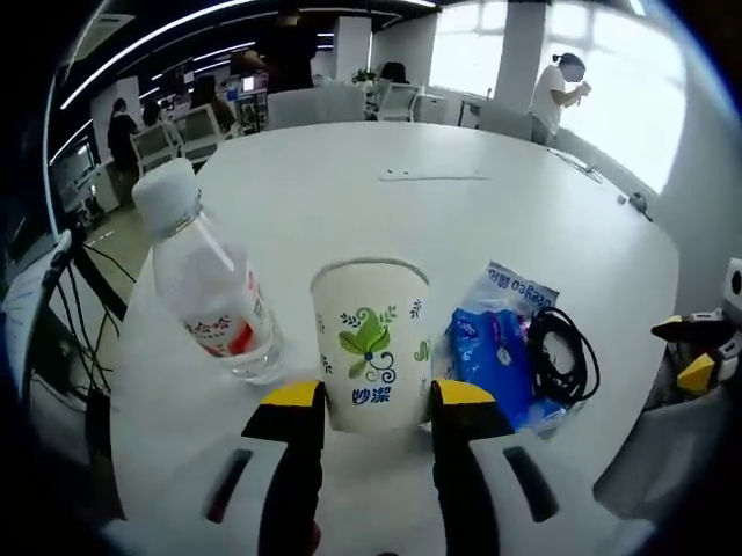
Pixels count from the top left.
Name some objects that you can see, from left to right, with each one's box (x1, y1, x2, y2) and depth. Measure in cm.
- clear plastic bottle: [132, 159, 281, 383]; 9.5 cm
- white office chair: [267, 88, 327, 130]; 84.1 cm
- white office chair: [317, 83, 365, 123]; 89.1 cm
- green potted plant: [351, 68, 377, 89]; 257.1 cm
- blue tissue packet: [451, 308, 536, 430]; 19.0 cm
- white office chair: [479, 101, 531, 141]; 132.2 cm
- black coiled cable: [526, 306, 601, 408]; 16.3 cm

